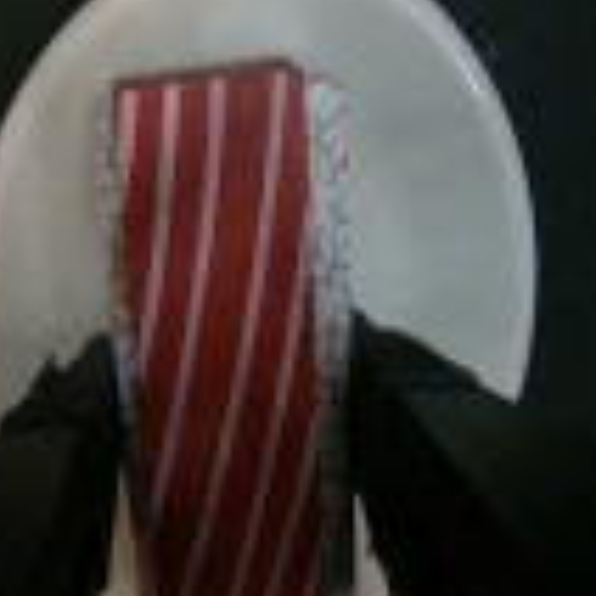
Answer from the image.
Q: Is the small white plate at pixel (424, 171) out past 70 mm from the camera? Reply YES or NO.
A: YES
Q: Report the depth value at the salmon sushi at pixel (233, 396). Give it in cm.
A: 12.6 cm
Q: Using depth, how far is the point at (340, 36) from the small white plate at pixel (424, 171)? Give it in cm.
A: 2.4 cm
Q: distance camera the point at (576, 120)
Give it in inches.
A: 6.8 in
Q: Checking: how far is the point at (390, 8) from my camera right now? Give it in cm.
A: 14.9 cm
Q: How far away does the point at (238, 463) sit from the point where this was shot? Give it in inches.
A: 5.0 in
